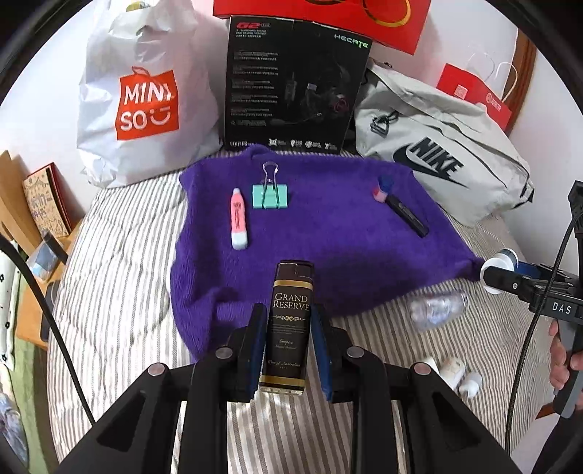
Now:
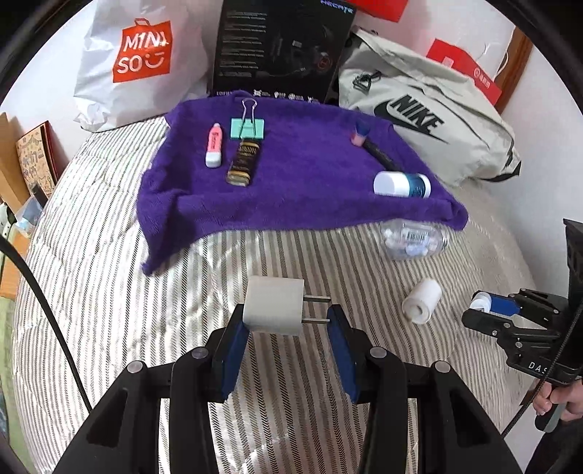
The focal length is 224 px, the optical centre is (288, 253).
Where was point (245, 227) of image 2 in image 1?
hidden
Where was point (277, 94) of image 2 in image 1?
[293, 142]
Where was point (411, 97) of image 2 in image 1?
[430, 140]
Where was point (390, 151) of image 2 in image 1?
[412, 205]
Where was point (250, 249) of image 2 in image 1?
hidden
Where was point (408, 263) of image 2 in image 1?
[431, 333]
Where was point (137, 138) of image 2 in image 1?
[151, 201]
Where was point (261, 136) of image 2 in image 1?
[284, 204]
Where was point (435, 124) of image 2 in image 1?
[455, 168]
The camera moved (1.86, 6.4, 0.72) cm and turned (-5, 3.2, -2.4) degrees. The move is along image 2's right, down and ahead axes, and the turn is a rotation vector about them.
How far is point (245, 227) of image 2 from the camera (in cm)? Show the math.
In image 1: hidden, so can't triangulate
Depth by eye ≈ 18.4 cm
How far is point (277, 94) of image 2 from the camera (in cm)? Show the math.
In image 1: (293, 142)
Lens distortion: too large to triangulate
Depth by eye ≈ 32.6 cm
